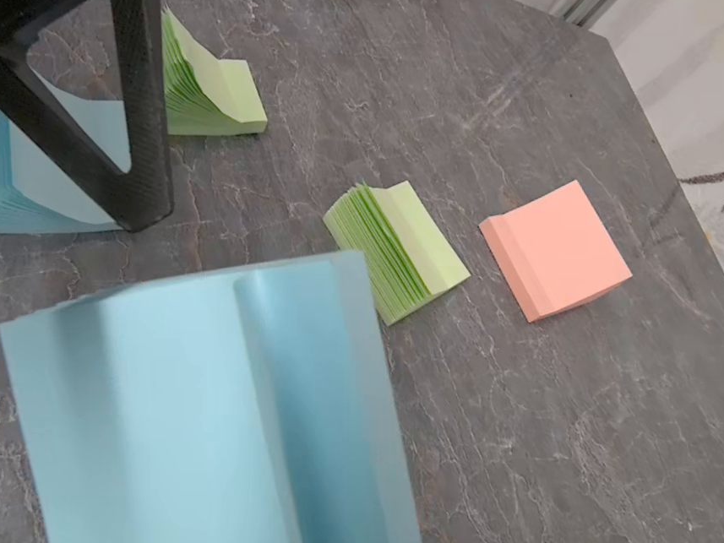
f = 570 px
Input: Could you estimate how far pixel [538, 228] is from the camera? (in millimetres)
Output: The camera is 440 millimeters from pixel [538, 228].
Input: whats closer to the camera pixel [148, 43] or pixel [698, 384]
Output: Pretty sure it's pixel [148, 43].
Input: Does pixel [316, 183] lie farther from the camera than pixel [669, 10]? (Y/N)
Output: N
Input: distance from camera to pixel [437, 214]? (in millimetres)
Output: Estimated at 438 millimeters.
